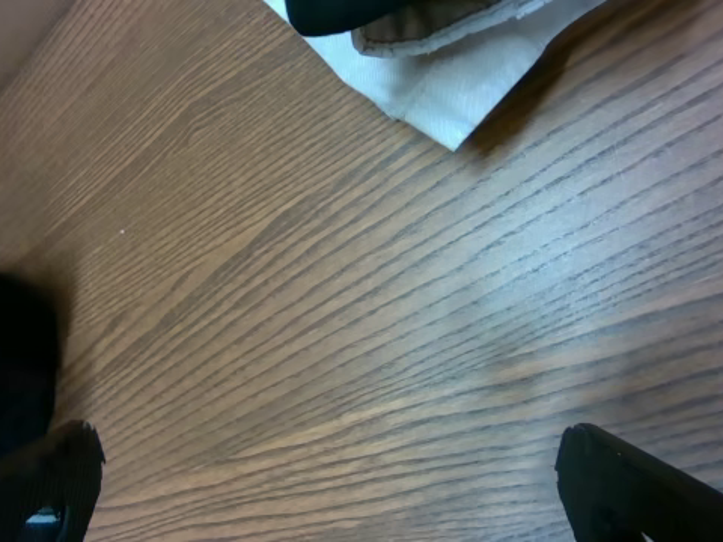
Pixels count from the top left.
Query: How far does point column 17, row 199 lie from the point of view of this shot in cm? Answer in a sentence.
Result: Point column 17, row 199 sits 40.0 centimeters from the camera.
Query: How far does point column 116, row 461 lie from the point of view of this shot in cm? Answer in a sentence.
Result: Point column 116, row 461 sits 33.6 centimeters from the camera.
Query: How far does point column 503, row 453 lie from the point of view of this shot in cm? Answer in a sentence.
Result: Point column 503, row 453 sits 22.8 centimeters from the camera.
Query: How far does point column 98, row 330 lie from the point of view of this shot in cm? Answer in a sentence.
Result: Point column 98, row 330 sits 34.9 centimeters from the camera.
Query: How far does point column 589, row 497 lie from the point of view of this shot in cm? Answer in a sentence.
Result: Point column 589, row 497 sits 8.7 centimeters from the camera.
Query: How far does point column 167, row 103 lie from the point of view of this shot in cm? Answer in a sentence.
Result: Point column 167, row 103 sits 32.6 centimeters from the camera.
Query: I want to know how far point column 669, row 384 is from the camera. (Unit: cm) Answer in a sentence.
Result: Seen from the camera, point column 669, row 384 lies at a depth of 20.2 centimeters.
